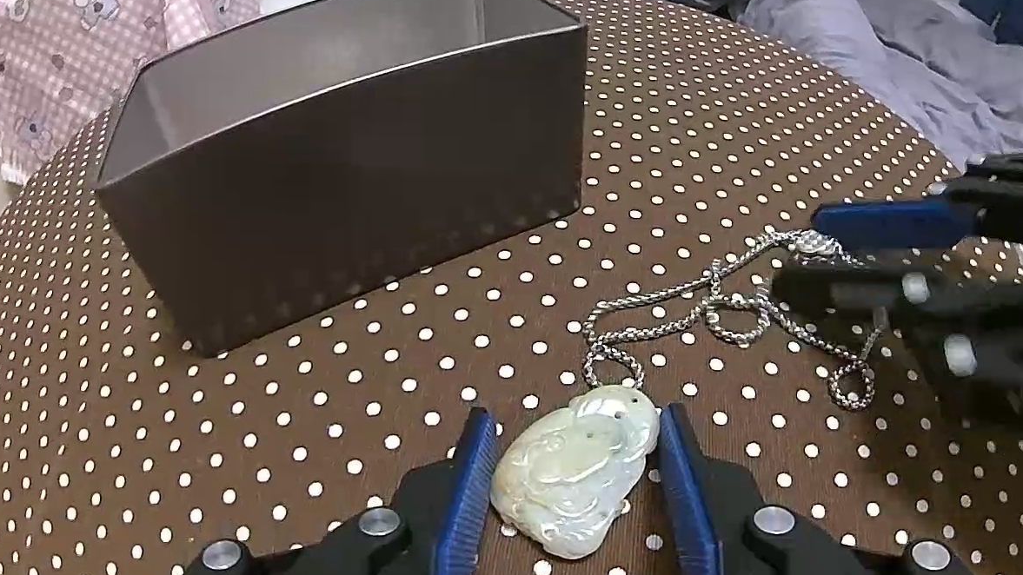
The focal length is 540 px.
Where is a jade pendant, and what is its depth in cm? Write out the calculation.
Location: (568, 476)
Endpoints: (524, 430), (629, 493)
Size in pixels = √((629 - 524)² + (493 - 430)²) = 122 px
Real size ≈ 2.7 cm
Depth = focal length × real size / size in pixels = 540 × 2.7 / 122 = 12.0 cm
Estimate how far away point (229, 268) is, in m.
0.122
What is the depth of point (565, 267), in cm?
16.6
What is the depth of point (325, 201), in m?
0.129
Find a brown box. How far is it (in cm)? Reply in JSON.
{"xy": [348, 158], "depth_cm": 12.4}
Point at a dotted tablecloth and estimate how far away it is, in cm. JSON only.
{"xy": [399, 377], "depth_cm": 13.7}
